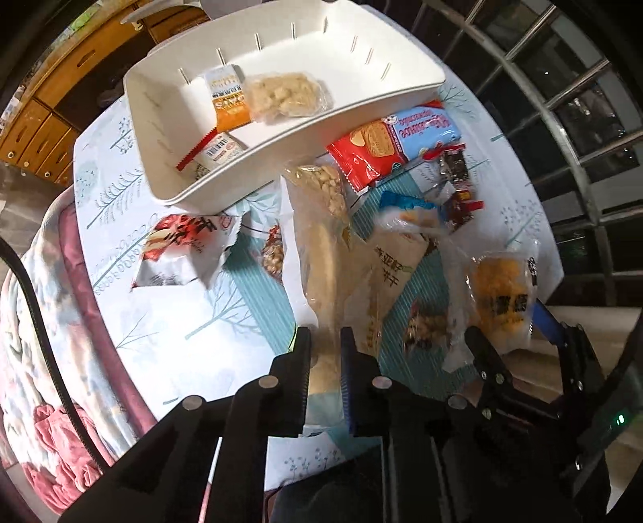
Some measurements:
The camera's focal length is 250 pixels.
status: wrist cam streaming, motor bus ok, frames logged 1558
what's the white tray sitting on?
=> the table with the patterned cover
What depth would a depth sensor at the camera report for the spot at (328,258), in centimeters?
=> around 14.3 cm
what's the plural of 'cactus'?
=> cacti or cactuses
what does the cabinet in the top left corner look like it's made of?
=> It looks like it's made of wood.
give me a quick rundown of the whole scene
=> A table with a pale patterned cover holds a bunch of packaged snacks, with some in a white tray and others lying loose around it. Black gripper parts reach in from the bottom. There's a wooden cabinet and some pinkish fabric off to the left, and a dark barred window or door on the right.
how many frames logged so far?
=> 1558 frames
